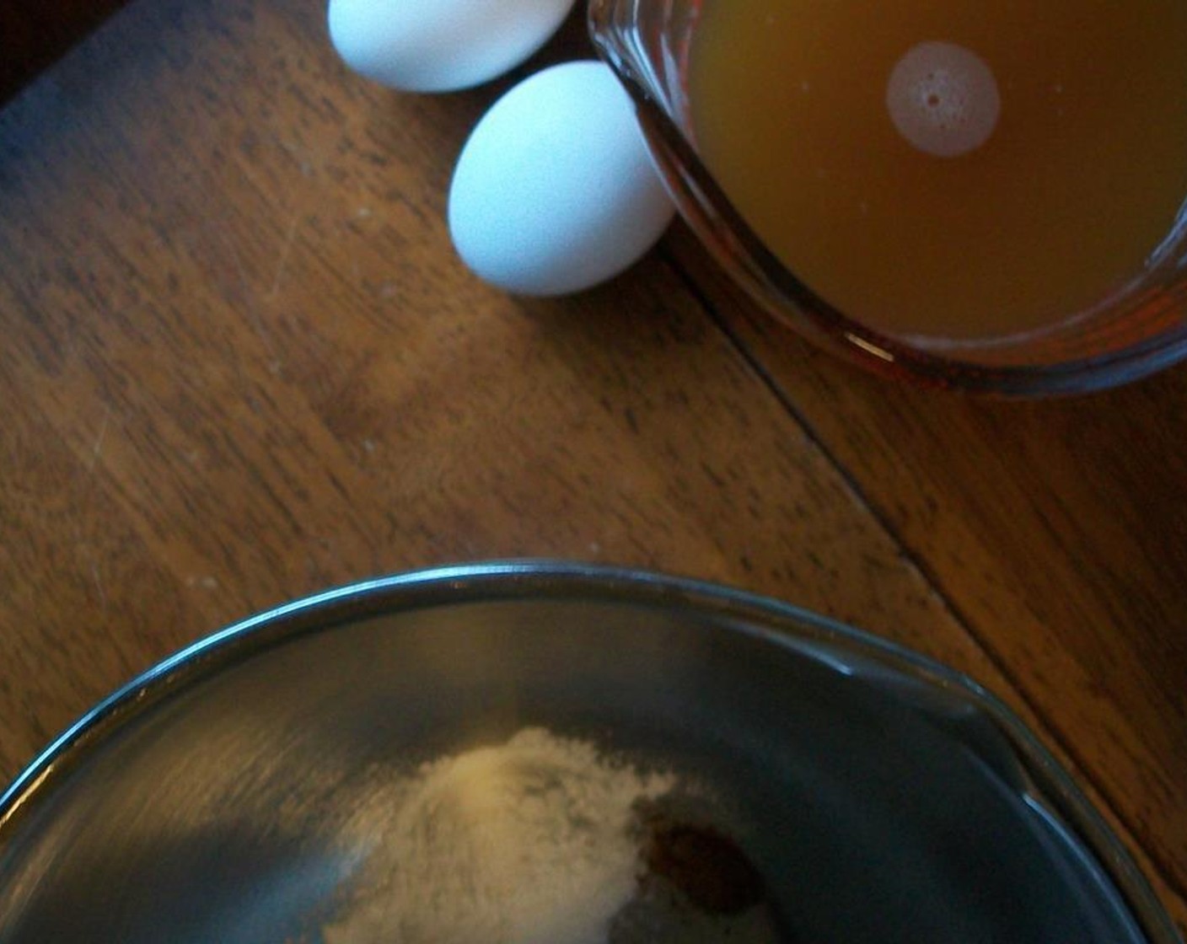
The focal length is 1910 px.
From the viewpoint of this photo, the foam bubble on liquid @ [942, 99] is 370 millimetres away.
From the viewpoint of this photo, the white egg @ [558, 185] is 380 millimetres away.
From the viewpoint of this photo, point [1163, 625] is 384 millimetres away.
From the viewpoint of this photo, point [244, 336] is 407 millimetres away.
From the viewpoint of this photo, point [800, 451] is 394 millimetres away.
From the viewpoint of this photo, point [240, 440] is 404 millimetres away.
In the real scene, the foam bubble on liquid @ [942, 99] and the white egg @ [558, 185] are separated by 77 millimetres, point to point.
